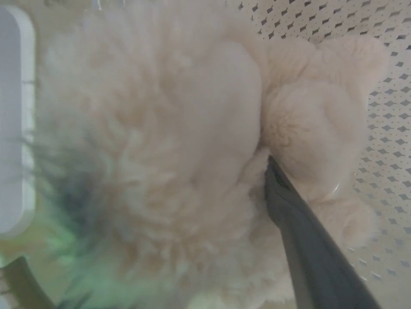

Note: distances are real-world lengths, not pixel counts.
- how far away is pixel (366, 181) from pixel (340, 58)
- My estimate is 15.1 cm.
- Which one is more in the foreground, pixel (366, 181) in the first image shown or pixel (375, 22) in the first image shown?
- Pixel (375, 22) in the first image shown, by the look of it.
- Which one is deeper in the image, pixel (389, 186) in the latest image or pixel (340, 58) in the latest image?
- Looks like pixel (389, 186) in the latest image.
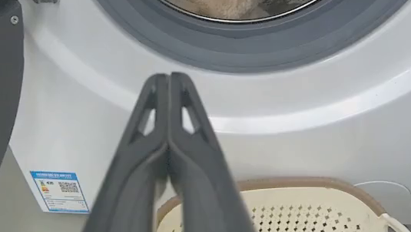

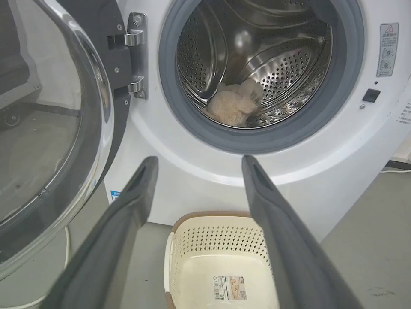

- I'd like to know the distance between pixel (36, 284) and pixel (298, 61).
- About 95.3 cm apart.
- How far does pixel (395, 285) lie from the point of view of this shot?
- I'd say 57.9 cm.
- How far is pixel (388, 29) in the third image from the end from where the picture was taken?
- Close to 14.7 cm.
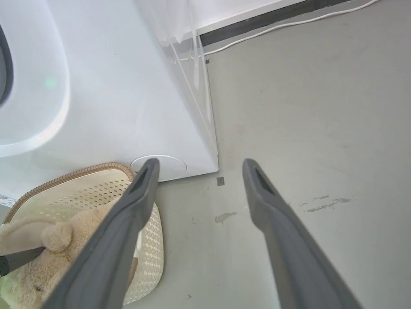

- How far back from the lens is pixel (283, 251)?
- 6.8 cm from the camera.
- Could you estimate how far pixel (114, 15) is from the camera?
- I'd say 18.0 cm.
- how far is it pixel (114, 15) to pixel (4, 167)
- Straight line: 39.3 cm.
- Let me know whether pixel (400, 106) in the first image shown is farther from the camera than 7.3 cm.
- Yes
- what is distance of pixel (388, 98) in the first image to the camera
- Somewhere near 19.0 cm.
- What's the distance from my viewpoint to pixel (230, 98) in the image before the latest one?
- Estimated at 54.8 cm.
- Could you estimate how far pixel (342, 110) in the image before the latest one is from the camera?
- 37.7 cm from the camera.
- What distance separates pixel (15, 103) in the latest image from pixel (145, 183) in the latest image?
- About 32.1 cm.
